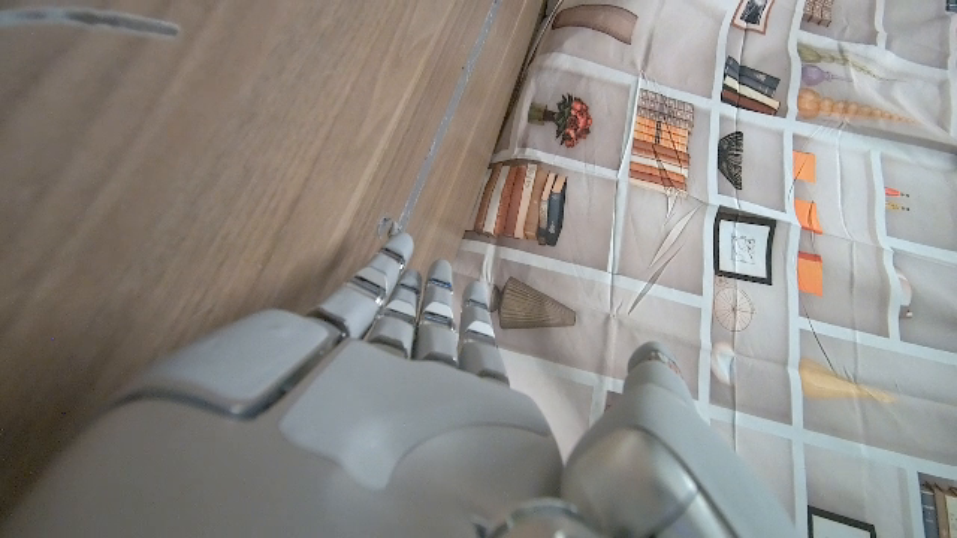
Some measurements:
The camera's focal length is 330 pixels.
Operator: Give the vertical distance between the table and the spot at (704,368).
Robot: ~41 centimeters.
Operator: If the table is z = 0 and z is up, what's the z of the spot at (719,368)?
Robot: ~43 centimeters.
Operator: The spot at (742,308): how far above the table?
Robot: ~46 centimeters.
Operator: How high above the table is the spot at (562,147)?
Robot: ~11 centimeters.
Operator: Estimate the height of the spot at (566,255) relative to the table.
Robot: ~17 centimeters.
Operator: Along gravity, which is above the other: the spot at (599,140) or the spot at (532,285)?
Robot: The spot at (599,140).
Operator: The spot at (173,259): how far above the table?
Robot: ~0 centimeters.
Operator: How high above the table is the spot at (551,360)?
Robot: ~19 centimeters.
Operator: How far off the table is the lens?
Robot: ~10 centimeters.
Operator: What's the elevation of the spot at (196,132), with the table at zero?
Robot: ~0 centimeters.
